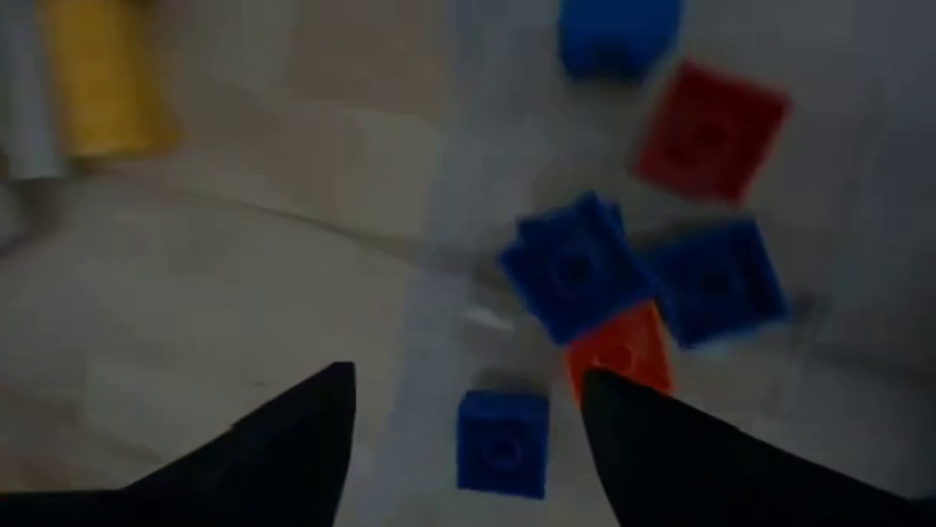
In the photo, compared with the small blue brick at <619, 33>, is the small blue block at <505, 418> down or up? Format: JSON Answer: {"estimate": "down"}
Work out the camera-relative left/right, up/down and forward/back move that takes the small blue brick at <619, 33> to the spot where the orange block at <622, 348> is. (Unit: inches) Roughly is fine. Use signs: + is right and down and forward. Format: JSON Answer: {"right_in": 0, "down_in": 4, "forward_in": 1}
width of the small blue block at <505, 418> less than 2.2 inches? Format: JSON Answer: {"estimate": true}
